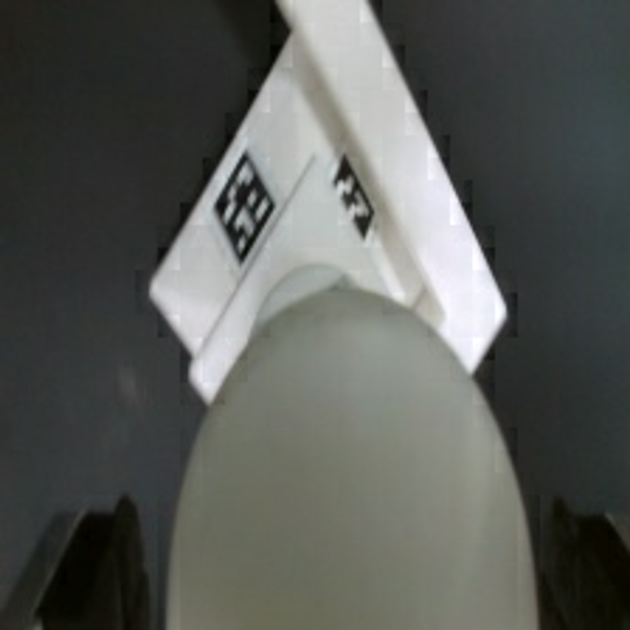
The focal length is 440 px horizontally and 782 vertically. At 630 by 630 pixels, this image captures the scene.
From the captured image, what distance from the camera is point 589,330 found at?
0.24 m

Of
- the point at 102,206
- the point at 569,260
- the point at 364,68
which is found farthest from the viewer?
the point at 569,260

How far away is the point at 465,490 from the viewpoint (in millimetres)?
74

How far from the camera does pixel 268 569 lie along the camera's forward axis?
7.2cm

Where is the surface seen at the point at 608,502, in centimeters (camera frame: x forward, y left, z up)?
(25.8, -16.8, -6.3)

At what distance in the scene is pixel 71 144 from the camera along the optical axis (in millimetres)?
179

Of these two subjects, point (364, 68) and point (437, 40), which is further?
point (437, 40)

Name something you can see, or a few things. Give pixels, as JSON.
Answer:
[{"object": "tagged base block", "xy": [296, 184]}]

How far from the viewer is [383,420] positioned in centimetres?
7.4

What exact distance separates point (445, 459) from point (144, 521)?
0.18m

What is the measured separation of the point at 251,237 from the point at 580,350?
0.18 meters

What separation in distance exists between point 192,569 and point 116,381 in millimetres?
144

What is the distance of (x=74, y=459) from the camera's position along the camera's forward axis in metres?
0.20

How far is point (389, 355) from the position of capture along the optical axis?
0.247 ft

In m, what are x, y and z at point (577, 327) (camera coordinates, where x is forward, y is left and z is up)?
(0.234, -0.136, -0.005)

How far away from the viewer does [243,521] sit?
0.07 metres

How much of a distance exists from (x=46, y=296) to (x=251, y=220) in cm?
9.0
